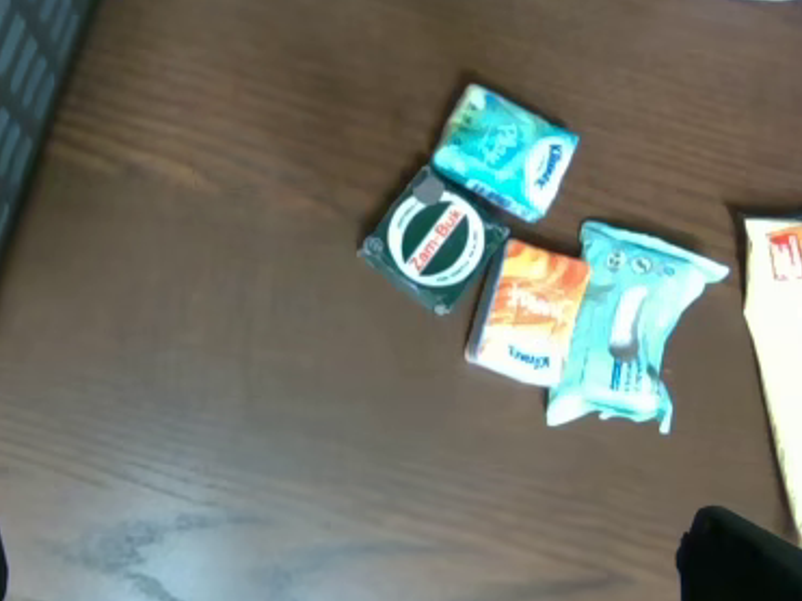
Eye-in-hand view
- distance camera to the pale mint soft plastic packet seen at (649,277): 402 mm
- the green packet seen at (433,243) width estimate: 62 mm
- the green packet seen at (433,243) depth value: 403 mm
